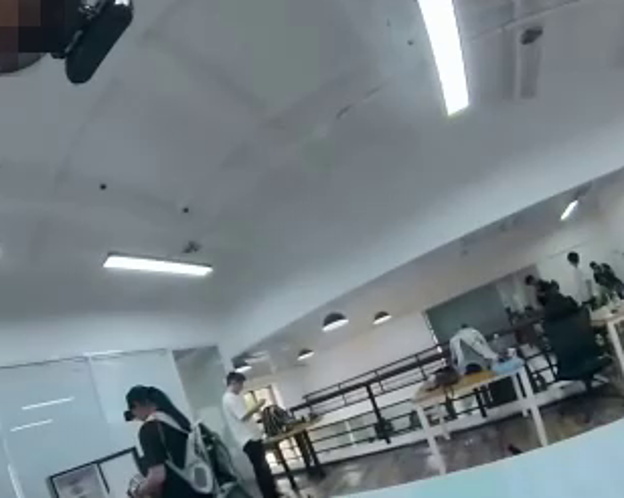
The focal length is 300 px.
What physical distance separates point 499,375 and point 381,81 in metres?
2.868

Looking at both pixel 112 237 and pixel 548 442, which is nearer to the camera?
pixel 548 442

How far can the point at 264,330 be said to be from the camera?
4.074 m

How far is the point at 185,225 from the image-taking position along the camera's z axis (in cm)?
367.5

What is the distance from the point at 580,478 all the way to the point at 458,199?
10.518ft

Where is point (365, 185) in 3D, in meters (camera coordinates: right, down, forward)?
(0.630, -0.781, 3.775)

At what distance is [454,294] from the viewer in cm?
495.7

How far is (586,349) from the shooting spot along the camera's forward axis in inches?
78.92

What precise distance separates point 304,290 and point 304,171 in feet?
4.746

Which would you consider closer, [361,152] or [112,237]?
[112,237]

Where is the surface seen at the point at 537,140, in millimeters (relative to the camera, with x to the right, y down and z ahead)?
(2383, -1353, 2955)

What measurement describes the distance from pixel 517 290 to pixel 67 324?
6.194 metres

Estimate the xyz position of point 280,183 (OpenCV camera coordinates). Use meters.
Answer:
(-0.368, -0.778, 3.754)

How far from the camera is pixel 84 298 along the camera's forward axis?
299.1cm

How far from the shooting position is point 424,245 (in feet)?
10.783

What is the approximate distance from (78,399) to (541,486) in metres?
3.476

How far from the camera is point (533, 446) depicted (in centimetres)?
161.0

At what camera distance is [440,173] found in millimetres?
3397

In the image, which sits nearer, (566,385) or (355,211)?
(566,385)

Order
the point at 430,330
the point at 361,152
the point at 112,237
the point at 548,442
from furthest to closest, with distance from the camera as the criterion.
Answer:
the point at 430,330
the point at 361,152
the point at 112,237
the point at 548,442

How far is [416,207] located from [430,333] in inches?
101.83

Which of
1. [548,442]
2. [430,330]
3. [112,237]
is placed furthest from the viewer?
[430,330]

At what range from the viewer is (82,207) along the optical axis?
9.147 feet
